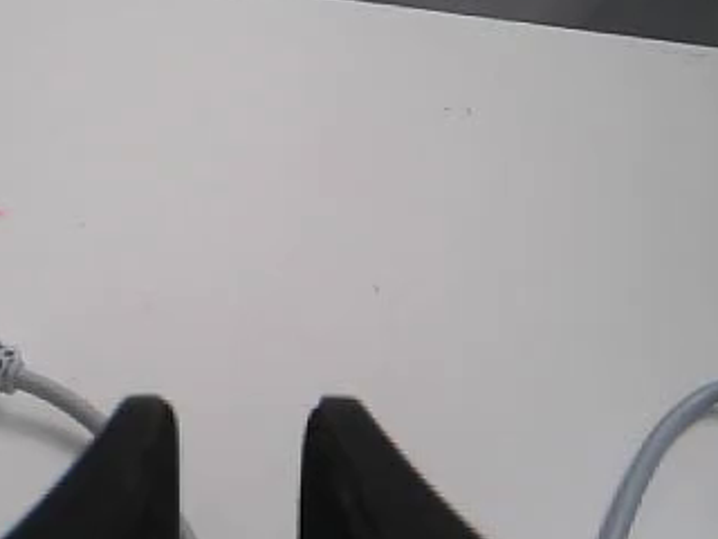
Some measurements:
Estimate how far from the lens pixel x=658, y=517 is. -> Roughly 372 mm.
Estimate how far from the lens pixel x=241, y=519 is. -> Roughly 345 mm.
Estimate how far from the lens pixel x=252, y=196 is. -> Roughly 496 mm.
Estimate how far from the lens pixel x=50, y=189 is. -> Roughly 479 mm.
